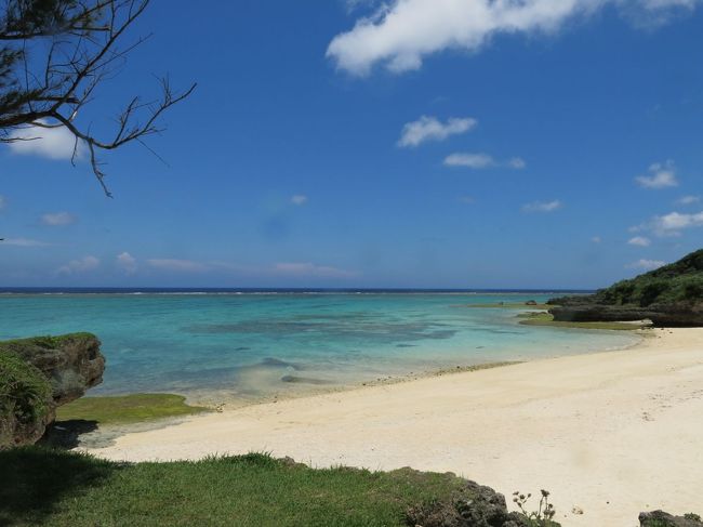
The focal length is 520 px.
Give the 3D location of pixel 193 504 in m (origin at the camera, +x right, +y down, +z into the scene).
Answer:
(-2.02, 3.08, 6.67)

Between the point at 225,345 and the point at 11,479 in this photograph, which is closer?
the point at 11,479

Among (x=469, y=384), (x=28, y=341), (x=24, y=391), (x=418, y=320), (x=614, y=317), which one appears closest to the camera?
(x=24, y=391)

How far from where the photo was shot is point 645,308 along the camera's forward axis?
45.5 meters

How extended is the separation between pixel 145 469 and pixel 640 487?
7899 millimetres

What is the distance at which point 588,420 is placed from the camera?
1277cm

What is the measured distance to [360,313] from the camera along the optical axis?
238ft

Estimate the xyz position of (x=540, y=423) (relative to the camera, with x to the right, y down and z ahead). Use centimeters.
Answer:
(465, 394, 1288)

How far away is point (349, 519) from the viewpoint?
6.24 m

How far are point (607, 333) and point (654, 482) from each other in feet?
114

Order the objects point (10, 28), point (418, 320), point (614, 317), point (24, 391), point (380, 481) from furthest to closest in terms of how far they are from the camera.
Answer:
point (418, 320)
point (614, 317)
point (24, 391)
point (380, 481)
point (10, 28)

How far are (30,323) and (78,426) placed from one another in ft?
132

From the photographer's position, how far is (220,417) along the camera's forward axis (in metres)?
16.5

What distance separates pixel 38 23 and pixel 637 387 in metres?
17.2

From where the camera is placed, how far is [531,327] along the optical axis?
4794cm

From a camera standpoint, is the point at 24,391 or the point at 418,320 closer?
the point at 24,391

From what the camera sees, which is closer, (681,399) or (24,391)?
(24,391)

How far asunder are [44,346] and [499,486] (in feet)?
37.9

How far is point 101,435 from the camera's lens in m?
14.6

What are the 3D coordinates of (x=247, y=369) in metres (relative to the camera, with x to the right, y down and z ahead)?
(-5.11, 5.19, 25.59)

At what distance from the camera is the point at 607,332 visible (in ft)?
135

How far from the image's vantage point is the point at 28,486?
6.81 meters

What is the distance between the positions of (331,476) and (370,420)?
6744mm
